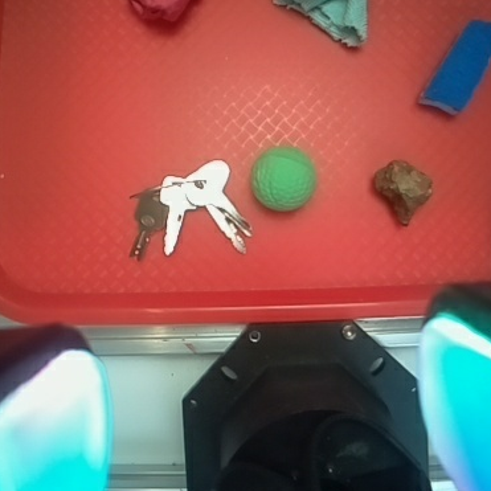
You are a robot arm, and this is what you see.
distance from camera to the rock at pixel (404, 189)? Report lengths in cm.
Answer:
27.5 cm.
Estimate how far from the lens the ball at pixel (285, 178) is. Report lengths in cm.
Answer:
25.8 cm.
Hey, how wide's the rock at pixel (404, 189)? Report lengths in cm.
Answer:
3.5 cm.
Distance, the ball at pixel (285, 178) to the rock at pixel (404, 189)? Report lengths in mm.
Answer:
78 mm.
